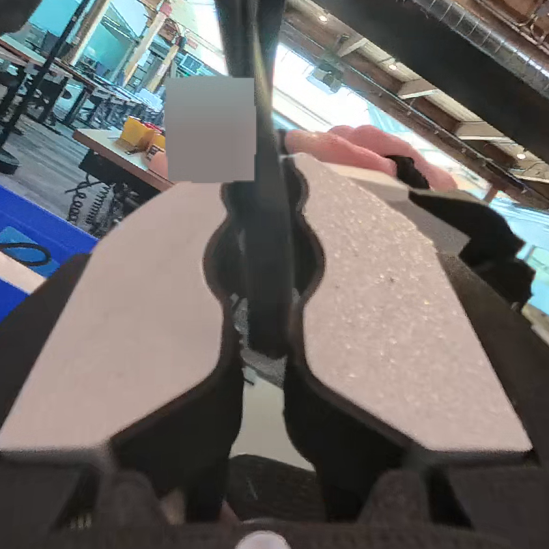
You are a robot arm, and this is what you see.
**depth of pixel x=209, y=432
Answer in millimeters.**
Pixel x=209, y=432 has a depth from the camera of 74 mm.

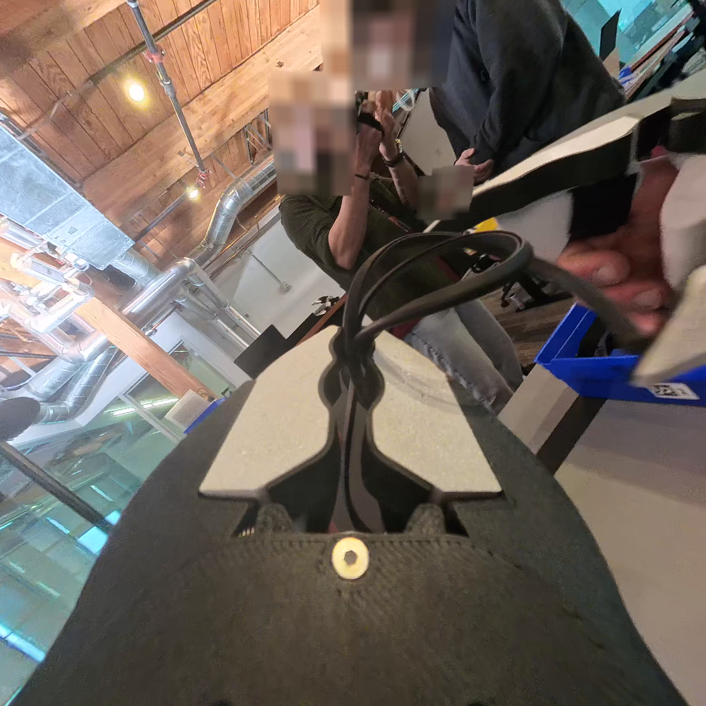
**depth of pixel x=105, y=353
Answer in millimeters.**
Pixel x=105, y=353 has a depth from the camera of 3054 mm.

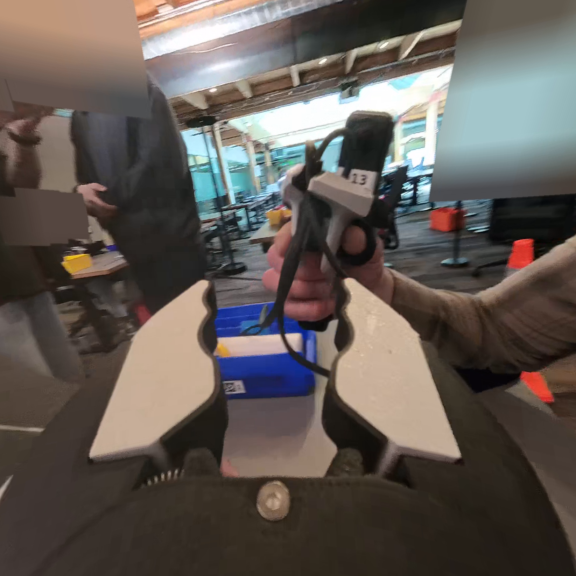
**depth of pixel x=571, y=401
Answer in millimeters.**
Pixel x=571, y=401 has a depth from the camera of 1291 mm.

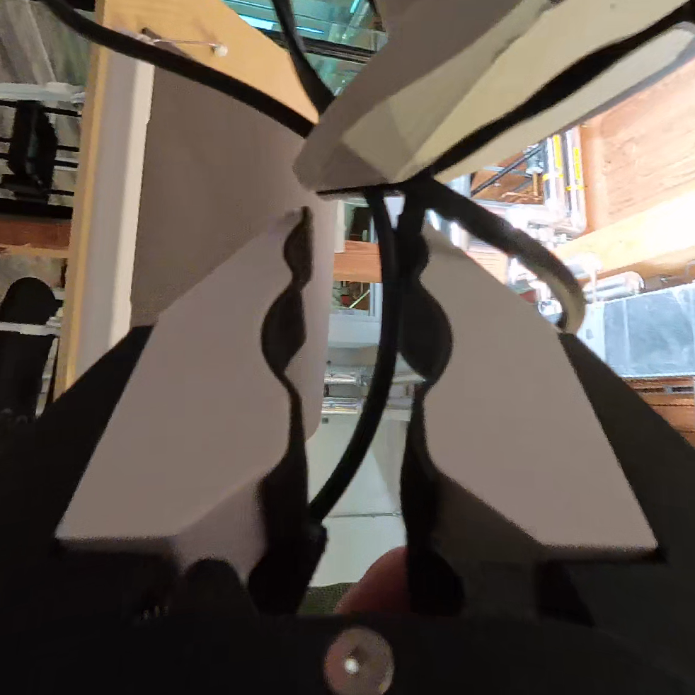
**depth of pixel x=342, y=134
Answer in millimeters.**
Pixel x=342, y=134 has a depth from the camera of 101 mm.

